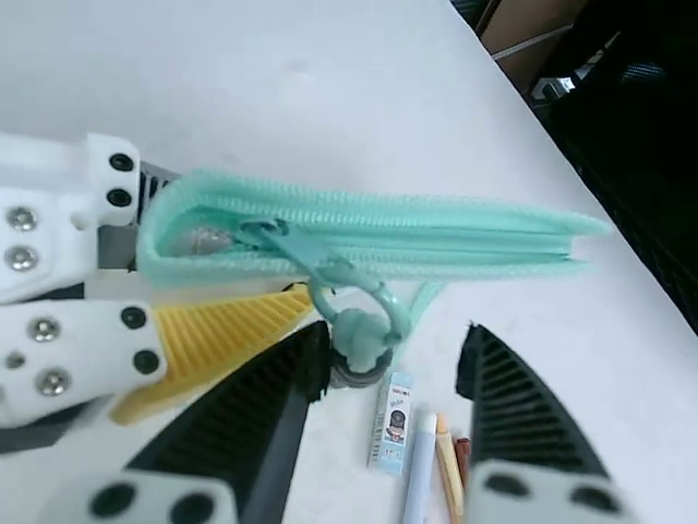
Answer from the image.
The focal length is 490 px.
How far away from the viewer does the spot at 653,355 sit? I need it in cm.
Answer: roughly 43.0 centimetres
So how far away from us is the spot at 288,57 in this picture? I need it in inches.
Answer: roughly 16.7 inches
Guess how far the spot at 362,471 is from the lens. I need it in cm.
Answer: roughly 30.2 centimetres
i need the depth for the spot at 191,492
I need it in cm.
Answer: roughly 7.4 centimetres
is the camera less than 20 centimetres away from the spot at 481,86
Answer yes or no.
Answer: no
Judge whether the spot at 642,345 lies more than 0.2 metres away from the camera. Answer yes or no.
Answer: yes
